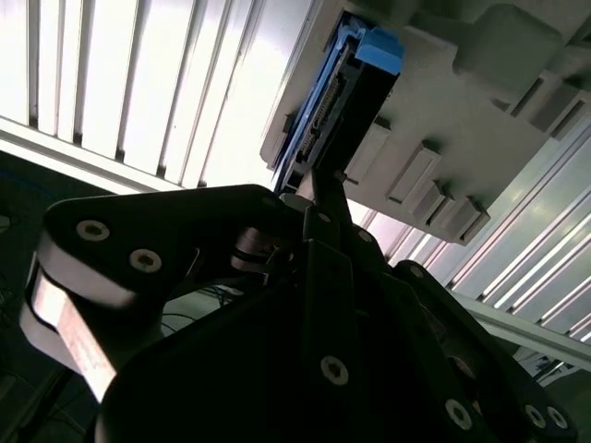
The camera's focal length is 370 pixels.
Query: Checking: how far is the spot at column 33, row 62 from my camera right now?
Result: About 297 millimetres
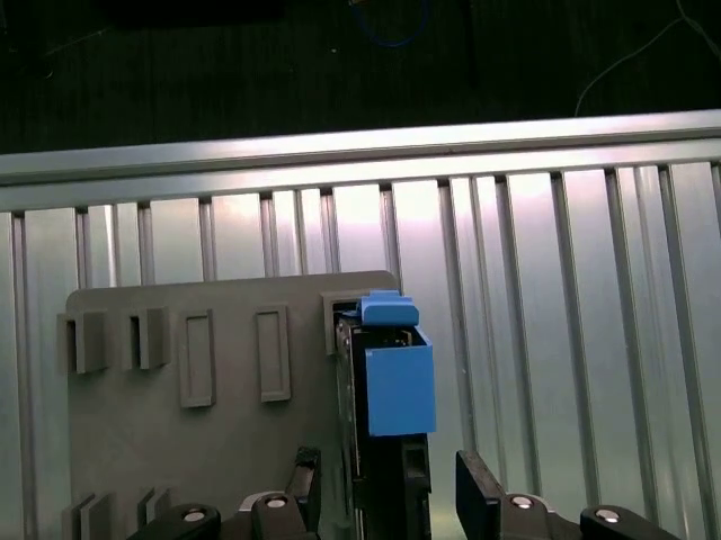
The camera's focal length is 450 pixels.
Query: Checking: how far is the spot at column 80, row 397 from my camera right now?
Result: About 271 millimetres
